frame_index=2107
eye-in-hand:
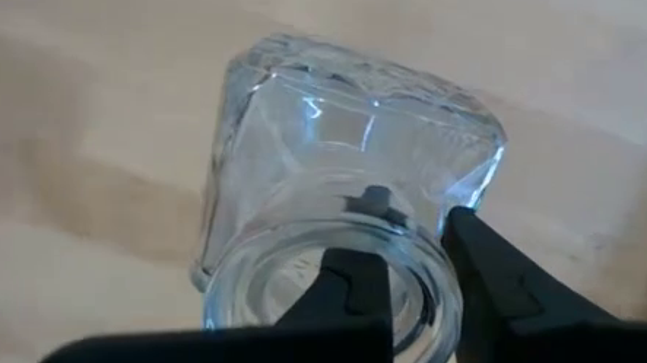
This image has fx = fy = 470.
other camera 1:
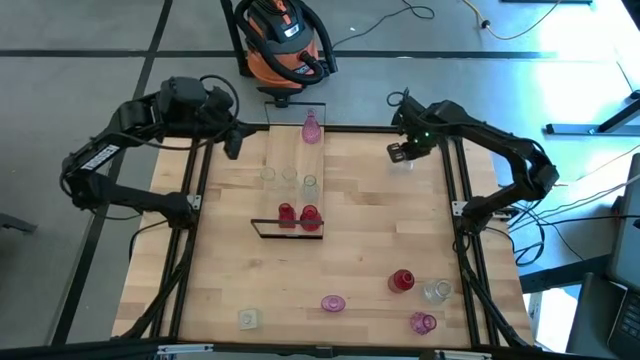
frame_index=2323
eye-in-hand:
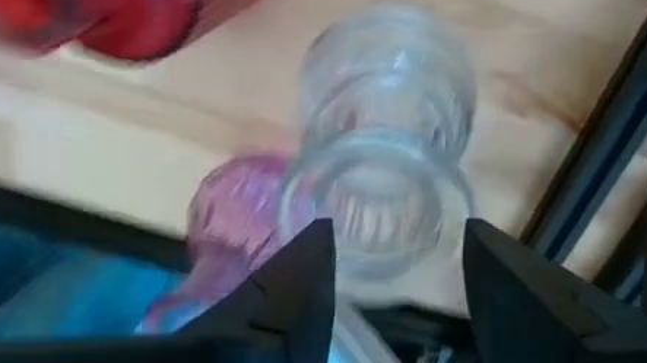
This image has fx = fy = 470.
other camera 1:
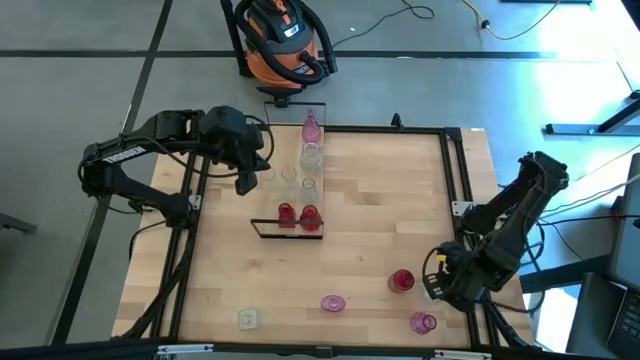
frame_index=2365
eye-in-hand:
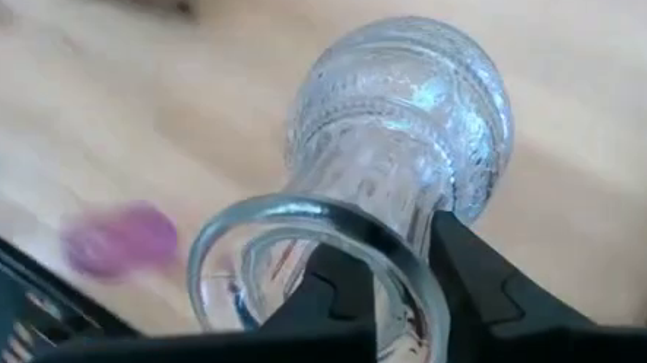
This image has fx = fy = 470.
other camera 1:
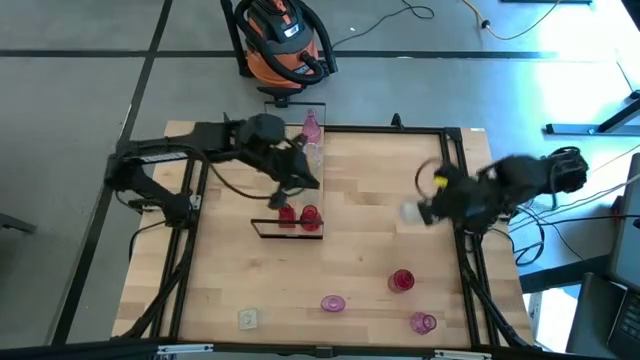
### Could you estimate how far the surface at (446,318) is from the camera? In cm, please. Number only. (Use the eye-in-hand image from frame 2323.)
30.4

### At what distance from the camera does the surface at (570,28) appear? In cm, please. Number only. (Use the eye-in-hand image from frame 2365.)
31.2

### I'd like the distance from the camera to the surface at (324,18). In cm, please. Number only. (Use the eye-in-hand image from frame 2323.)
22.5

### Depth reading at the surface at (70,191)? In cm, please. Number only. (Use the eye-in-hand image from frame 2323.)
29.7

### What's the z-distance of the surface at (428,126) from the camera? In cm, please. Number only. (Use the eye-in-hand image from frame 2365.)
12.0

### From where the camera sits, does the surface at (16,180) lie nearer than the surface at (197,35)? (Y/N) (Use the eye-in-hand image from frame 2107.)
N.

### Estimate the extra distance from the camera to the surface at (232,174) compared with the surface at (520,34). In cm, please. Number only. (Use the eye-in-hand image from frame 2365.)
9.8

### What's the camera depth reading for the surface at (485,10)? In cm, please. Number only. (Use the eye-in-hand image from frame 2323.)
21.1

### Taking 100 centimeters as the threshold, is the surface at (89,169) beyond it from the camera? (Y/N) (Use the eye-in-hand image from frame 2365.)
N.

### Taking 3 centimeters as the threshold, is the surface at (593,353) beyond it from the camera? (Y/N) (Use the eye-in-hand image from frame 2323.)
Y.

